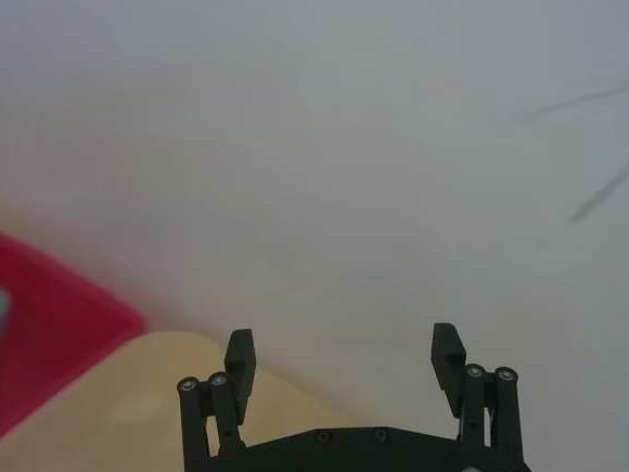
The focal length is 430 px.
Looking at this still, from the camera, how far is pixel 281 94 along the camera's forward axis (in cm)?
33.7

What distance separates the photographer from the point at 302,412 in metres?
0.366

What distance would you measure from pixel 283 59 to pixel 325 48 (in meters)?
0.034

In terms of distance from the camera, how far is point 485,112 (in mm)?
301

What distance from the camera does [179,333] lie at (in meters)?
0.365

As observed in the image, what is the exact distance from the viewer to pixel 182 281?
0.418 m

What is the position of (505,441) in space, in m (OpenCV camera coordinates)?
(0.054, 0.058, 0.117)

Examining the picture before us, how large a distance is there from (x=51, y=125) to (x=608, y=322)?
1.676ft

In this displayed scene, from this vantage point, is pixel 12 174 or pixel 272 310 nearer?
pixel 272 310

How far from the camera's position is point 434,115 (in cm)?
31.1

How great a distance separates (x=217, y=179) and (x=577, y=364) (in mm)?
335

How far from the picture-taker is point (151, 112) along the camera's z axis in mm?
373

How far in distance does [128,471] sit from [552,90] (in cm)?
41.4

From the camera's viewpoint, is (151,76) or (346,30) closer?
(346,30)

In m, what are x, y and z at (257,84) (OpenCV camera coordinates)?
(-0.045, -0.120, 0.340)

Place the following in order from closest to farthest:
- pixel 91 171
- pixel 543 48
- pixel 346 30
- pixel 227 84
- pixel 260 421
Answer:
pixel 543 48 < pixel 346 30 < pixel 227 84 < pixel 260 421 < pixel 91 171

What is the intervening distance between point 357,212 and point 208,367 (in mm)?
188

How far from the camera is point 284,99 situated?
33.8cm

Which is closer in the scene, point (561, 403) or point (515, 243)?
point (515, 243)

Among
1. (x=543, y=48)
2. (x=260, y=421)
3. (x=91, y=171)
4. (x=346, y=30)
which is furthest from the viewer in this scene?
(x=91, y=171)

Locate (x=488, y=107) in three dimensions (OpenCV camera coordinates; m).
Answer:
(0.123, -0.090, 0.300)

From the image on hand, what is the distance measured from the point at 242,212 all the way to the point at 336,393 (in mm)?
193

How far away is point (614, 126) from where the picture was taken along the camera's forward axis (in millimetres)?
282
